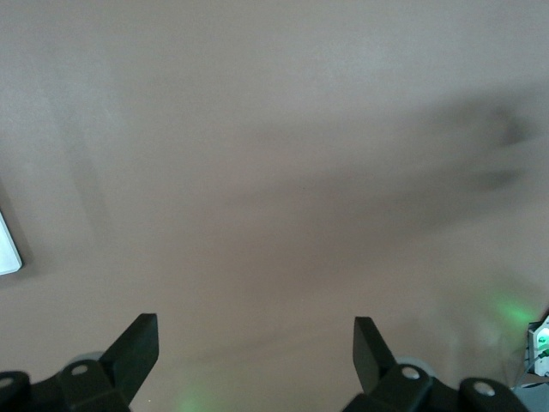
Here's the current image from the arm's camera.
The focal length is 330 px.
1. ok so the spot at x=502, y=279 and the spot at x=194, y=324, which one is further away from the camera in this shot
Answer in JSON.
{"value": "spot at x=502, y=279"}
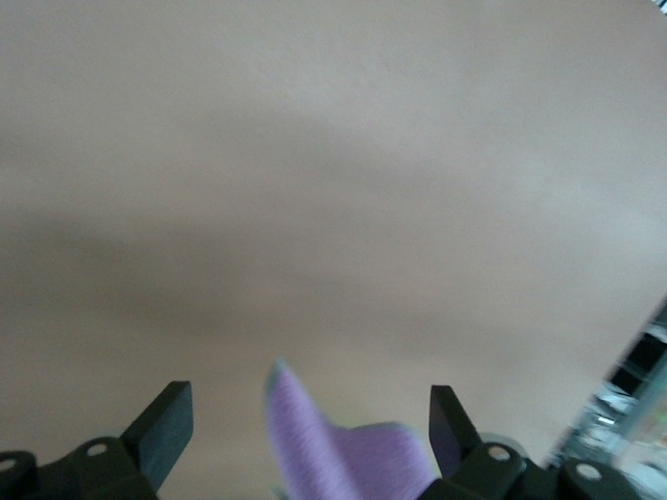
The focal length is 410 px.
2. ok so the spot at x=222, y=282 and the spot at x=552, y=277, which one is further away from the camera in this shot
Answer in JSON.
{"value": "spot at x=552, y=277"}
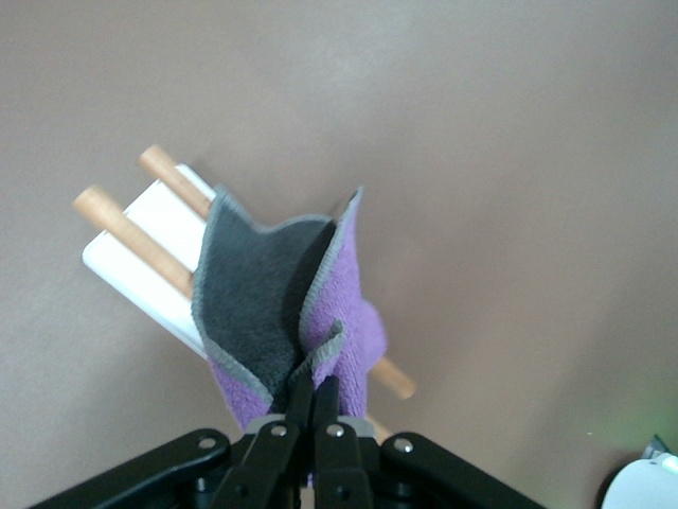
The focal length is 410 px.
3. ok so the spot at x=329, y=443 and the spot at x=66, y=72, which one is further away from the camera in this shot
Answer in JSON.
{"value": "spot at x=66, y=72"}
